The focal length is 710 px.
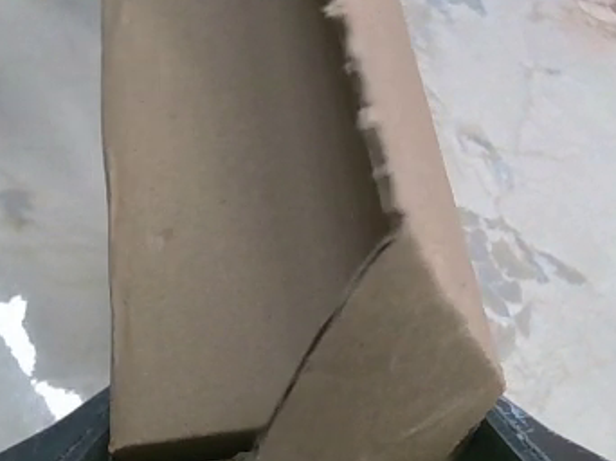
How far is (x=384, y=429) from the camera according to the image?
0.104 meters

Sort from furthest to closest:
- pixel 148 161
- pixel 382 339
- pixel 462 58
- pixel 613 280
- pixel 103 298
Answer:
1. pixel 462 58
2. pixel 613 280
3. pixel 103 298
4. pixel 148 161
5. pixel 382 339

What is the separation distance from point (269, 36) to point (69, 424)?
7.6 centimetres

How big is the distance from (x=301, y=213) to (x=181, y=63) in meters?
0.041

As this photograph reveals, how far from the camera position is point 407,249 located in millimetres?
91

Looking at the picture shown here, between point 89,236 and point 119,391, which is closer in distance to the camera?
point 119,391

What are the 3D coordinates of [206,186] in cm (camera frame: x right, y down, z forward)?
(-1.7, -0.7, 11.8)

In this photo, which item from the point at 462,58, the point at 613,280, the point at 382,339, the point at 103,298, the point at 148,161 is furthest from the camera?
the point at 462,58

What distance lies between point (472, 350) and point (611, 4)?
62.1 centimetres

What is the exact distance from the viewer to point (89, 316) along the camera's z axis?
0.999ft

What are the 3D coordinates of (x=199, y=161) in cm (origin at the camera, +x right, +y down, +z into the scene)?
(-1.8, -1.1, 12.1)

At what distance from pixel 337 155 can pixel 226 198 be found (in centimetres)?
1.9

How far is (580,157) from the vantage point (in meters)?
0.490

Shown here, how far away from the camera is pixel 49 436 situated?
0.104m

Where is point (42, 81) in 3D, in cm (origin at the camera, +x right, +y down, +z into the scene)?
(-13.6, -7.6, 37.2)

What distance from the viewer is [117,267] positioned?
0.114 metres

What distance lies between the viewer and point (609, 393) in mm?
376

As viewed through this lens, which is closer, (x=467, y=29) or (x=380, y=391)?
(x=380, y=391)

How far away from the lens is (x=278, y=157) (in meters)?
0.118

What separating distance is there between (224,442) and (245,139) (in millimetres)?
51

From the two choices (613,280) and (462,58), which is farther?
(462,58)

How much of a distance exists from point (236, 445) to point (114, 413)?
0.019 meters

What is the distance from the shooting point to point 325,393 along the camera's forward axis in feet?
0.320
